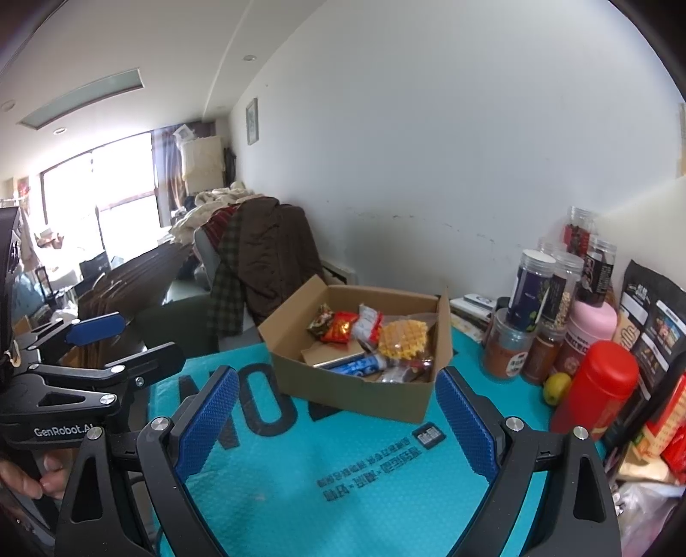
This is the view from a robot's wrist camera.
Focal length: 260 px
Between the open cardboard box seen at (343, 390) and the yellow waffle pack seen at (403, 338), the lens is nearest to the open cardboard box.
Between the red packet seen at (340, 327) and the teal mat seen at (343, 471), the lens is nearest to the teal mat.
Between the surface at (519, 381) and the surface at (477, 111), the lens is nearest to the surface at (519, 381).
